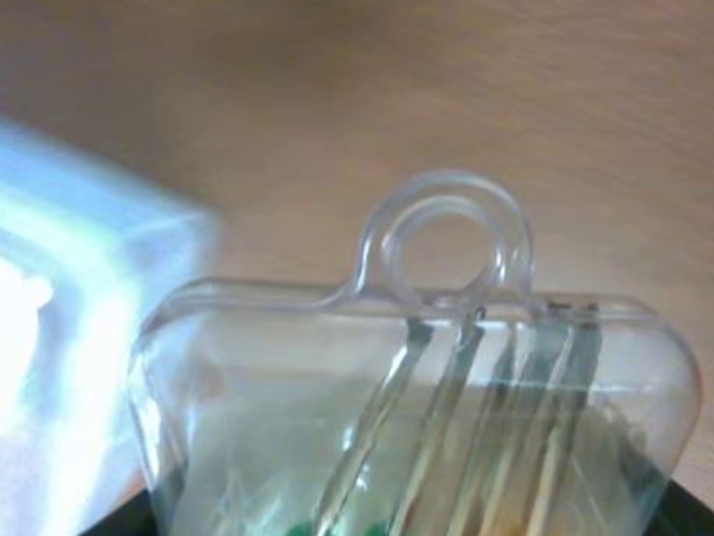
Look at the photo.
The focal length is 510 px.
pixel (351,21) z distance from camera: 22 centimetres
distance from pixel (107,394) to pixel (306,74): 20 centimetres
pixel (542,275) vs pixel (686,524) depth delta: 18 centimetres
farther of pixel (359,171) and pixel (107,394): pixel (107,394)
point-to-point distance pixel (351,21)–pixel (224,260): 13 centimetres
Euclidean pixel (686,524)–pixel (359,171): 20 centimetres
